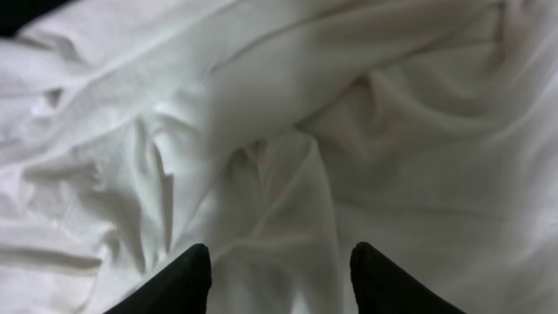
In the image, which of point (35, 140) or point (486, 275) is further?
point (486, 275)

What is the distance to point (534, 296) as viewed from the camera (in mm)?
142

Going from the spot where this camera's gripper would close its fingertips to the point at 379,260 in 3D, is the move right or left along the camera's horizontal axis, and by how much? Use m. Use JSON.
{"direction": "right", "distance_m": 0.028}

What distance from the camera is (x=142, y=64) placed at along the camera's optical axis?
0.120 m

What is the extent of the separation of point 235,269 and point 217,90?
73 millimetres

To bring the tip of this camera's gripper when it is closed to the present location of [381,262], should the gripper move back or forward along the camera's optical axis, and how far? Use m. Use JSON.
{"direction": "back", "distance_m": 0.020}

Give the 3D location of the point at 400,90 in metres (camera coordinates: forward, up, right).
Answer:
(0.117, 0.028, 0.050)

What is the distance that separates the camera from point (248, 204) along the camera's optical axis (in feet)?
0.385

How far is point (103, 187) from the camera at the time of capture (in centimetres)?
10.8

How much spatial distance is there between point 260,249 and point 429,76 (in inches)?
3.94

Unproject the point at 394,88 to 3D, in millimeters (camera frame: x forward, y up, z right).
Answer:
(117, 29, 47)

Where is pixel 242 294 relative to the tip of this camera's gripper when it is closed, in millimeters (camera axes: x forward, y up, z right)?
(17, -21, -14)

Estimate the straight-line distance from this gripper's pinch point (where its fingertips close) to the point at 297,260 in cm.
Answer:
2.1

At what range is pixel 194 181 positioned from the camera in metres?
0.114

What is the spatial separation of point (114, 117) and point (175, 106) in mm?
25

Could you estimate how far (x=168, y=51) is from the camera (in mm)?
120

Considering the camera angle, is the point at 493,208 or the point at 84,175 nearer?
the point at 84,175

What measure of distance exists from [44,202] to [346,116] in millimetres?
126

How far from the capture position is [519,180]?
129mm

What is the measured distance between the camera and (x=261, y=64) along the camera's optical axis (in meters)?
0.119

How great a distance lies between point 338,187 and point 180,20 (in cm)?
9.8

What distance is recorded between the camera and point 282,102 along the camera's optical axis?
11.8cm

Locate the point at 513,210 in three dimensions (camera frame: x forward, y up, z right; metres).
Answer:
(0.133, -0.025, 0.110)

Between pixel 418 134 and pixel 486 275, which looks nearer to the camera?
pixel 418 134

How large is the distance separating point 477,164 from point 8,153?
7.87 inches
